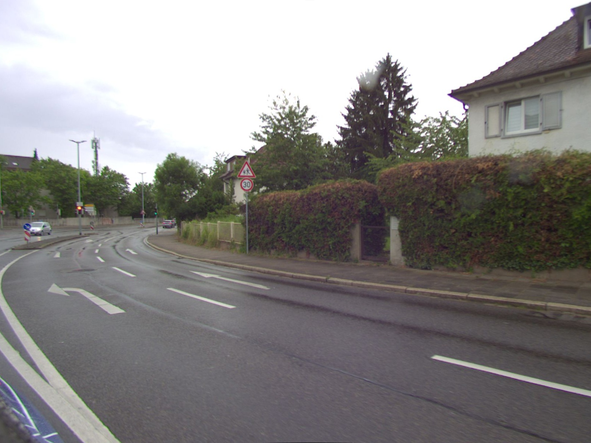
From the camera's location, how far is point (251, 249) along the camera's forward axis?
685 inches

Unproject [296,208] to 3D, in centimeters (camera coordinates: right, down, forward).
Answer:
(6, -49, 1383)

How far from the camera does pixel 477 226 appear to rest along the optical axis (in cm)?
877

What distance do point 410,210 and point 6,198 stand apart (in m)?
86.6

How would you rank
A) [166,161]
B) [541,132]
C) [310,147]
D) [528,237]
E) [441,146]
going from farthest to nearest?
1. [166,161]
2. [441,146]
3. [310,147]
4. [541,132]
5. [528,237]

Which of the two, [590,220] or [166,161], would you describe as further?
[166,161]

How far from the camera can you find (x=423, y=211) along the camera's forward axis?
9.70m

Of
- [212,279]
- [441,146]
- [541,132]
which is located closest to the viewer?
[212,279]

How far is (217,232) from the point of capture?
21121 millimetres

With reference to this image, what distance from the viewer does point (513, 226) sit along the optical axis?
26.1 feet

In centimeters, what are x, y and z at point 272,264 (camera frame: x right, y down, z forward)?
(-84, 149, 1331)

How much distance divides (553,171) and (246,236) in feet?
41.2

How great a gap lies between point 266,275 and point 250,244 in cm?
574

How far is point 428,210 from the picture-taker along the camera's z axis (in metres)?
9.59

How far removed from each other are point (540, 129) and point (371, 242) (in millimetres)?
7684

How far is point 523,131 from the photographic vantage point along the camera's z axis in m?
13.6

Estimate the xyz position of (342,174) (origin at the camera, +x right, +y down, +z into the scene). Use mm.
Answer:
(2795, -2725, 21862)

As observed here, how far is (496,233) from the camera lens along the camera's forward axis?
27.9 feet

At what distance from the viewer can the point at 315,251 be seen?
13383 mm

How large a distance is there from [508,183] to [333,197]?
547cm

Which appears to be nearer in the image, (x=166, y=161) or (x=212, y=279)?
(x=212, y=279)

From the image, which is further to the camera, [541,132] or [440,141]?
[440,141]

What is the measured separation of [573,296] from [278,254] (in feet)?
34.4
